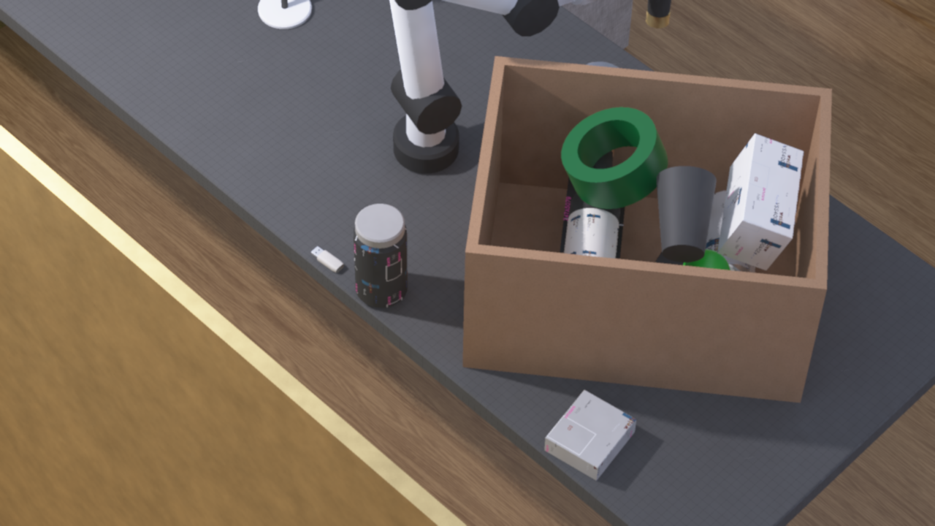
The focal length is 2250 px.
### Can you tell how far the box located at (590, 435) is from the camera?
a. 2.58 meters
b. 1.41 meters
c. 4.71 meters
a

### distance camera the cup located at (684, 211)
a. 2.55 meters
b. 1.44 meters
a

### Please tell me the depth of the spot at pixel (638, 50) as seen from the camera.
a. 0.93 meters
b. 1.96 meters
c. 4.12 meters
c

